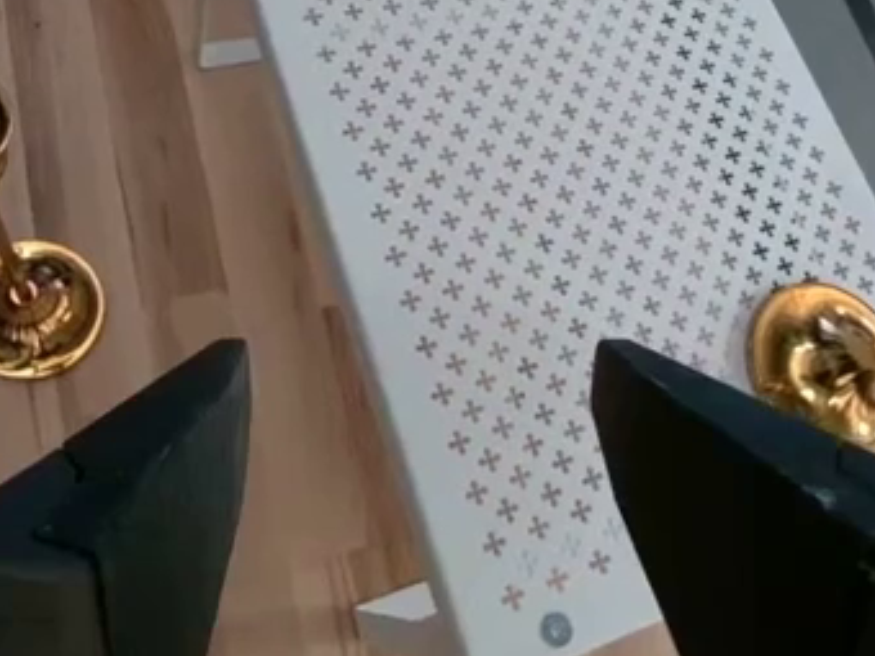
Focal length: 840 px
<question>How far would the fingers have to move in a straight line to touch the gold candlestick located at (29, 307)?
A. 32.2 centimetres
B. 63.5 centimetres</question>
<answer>A.</answer>
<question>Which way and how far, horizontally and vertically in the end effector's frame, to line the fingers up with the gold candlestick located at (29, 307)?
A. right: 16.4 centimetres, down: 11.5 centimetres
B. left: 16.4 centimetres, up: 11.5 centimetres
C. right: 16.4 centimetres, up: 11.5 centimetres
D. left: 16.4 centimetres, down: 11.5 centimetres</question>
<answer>D.</answer>
